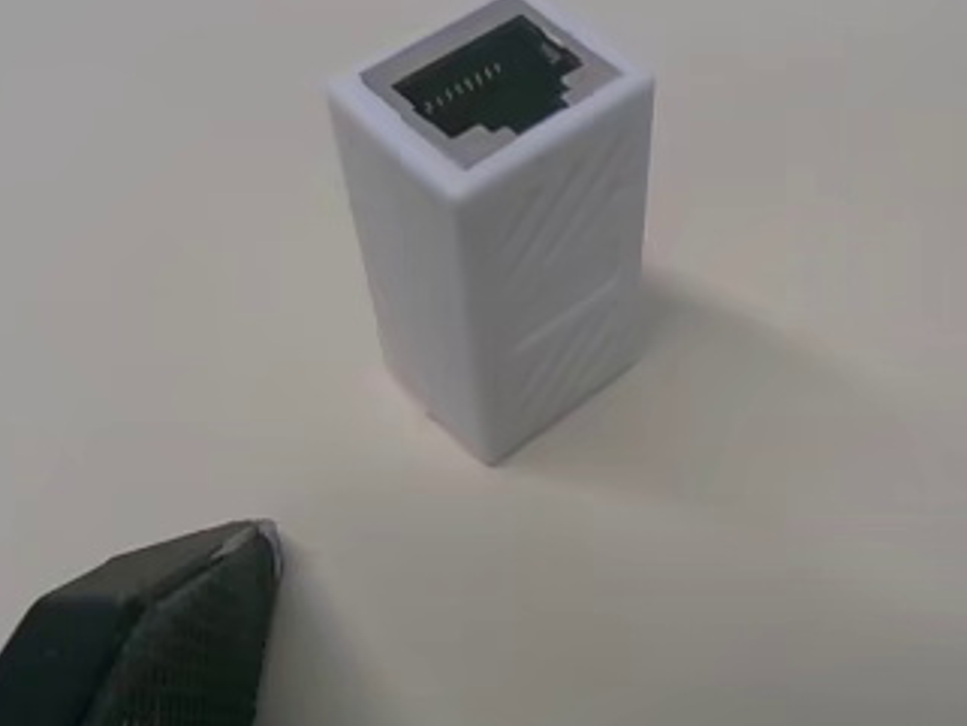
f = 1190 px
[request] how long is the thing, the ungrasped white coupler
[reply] 0.037 m
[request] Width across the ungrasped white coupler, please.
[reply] 0.024 m
